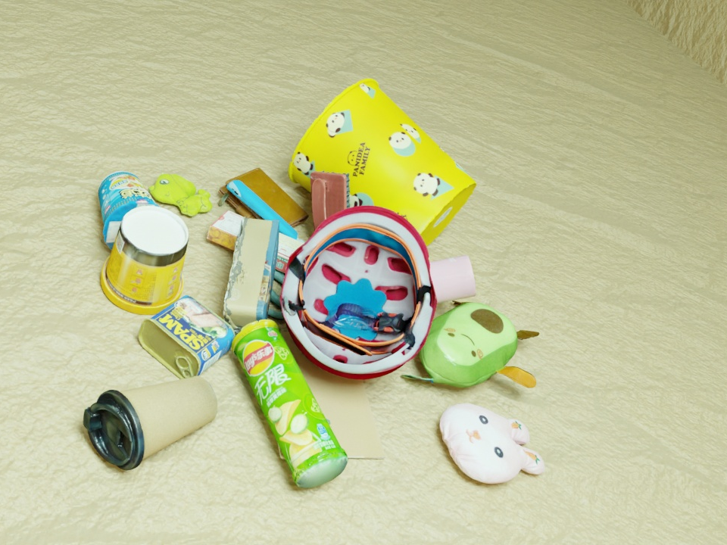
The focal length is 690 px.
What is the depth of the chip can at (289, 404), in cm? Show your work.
Edge pixels: (249, 324), (327, 482)
Actual size across the view ≈ 22.4 cm
Apparent size = √((327 − 249)² + (482 − 324)²) = 176 px
Distance = focal length × actual size ÷ apparent size = 690 × 22.4 ÷ 176 = 87.8 cm
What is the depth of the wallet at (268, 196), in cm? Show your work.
Edge pixels: (240, 174), (295, 226)
Actual size across the view ≈ 13.1 cm
Apparent size = √((295 − 240)² + (226 − 174)²) = 76 px
Distance = focal length × actual size ÷ apparent size = 690 × 13.1 ÷ 76 = 118.9 cm
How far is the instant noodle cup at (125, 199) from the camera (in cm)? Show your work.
Edge pixels: (103, 241), (151, 194)
Actual size across the view ≈ 10.1 cm
Apparent size = √((151 − 103)² + (241 − 194)²) = 67 px
Distance = focal length × actual size ÷ apparent size = 690 × 10.1 ÷ 67 = 104.0 cm
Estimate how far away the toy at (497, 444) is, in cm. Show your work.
Edge pixels: (449, 455), (540, 456)
Actual size across the view ≈ 12.6 cm
Apparent size = √((540 − 449)² + (456 − 455)²) = 91 px
Distance = focal length × actual size ÷ apparent size = 690 × 12.6 ÷ 91 = 95.5 cm
